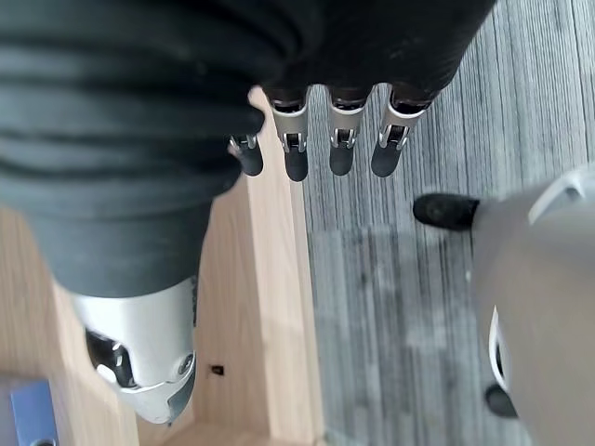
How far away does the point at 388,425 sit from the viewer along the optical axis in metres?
0.617

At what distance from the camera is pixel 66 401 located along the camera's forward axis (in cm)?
32.1

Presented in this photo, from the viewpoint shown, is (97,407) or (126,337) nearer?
(126,337)

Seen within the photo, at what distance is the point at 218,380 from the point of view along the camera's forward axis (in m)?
0.705

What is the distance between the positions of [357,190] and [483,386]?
439 mm

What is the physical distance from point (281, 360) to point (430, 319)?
320 mm

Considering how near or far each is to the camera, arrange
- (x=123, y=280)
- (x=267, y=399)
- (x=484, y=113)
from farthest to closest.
(x=267, y=399) > (x=484, y=113) > (x=123, y=280)

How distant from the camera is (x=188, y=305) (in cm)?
7.3

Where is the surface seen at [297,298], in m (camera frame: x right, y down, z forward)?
(0.028, 0.131, 0.621)

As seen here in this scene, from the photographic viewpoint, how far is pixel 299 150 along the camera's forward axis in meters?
0.173

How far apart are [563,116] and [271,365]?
0.710 meters

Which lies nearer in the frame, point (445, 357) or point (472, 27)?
point (472, 27)

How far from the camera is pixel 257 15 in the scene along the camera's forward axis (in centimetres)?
5.1

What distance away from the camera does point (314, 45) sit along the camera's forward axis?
0.207 feet

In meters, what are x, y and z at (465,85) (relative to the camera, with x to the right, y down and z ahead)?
(0.330, -0.275, 0.534)

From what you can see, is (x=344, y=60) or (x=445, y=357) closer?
(x=344, y=60)

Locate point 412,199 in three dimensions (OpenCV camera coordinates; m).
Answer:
(0.254, -0.074, 0.582)

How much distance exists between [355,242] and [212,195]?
59.5 centimetres

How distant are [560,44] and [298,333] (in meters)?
0.692

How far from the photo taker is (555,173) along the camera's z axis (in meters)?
0.485

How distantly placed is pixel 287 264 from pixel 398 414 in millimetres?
385

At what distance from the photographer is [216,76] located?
0.177ft

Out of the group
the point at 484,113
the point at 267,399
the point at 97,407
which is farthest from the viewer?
the point at 267,399
